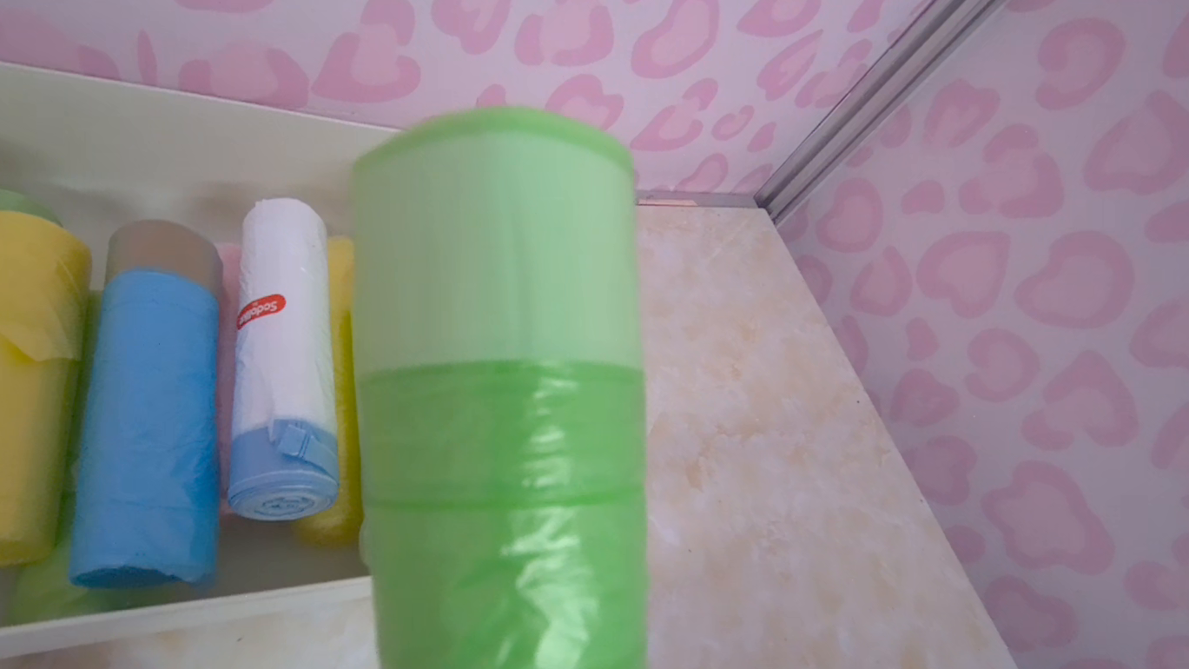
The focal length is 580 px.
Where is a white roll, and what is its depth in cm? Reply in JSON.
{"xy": [285, 450], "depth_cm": 23.8}
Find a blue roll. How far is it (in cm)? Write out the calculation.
Position in the image: (146, 501)
Edge pixels: (140, 586), (166, 272)
Apparent size = √((166 - 140)² + (586 - 272)²) = 315 px
Real size ≈ 12.3 cm
Depth = focal length · real size / apparent size = 580 · 12.3 / 315 = 22.6 cm
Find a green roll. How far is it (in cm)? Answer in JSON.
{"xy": [493, 201], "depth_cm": 5.5}
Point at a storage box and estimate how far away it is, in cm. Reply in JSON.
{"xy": [122, 154], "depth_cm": 32.5}
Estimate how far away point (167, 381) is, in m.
0.240
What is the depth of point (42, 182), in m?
0.325
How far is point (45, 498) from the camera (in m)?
0.217
